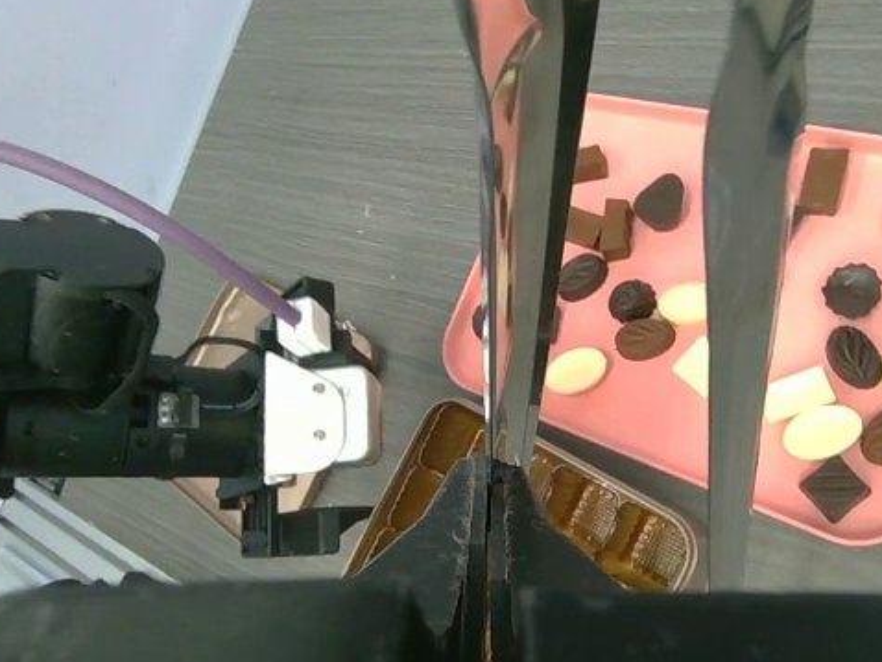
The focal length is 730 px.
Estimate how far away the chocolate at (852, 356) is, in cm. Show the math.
True span ≈ 3.4 cm
Edges: (831, 335), (878, 382)
Apparent span = √((878 − 831)² + (382 − 335)²) = 66 px
Depth = focal length × true span ÷ apparent span = 730 × 3.4 ÷ 66 = 37.6 cm
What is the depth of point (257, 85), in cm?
67.3
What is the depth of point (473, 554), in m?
0.095
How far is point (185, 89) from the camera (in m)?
0.725
